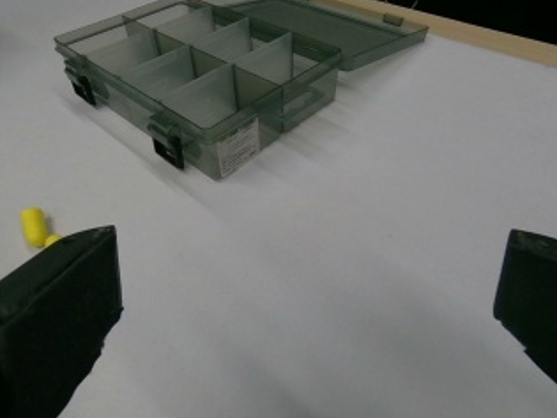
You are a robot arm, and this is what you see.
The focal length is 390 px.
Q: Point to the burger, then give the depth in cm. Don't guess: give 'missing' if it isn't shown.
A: missing
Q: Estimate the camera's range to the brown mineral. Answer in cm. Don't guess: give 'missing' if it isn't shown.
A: missing
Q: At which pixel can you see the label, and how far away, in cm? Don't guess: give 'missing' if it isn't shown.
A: (x=237, y=146), 24.1 cm
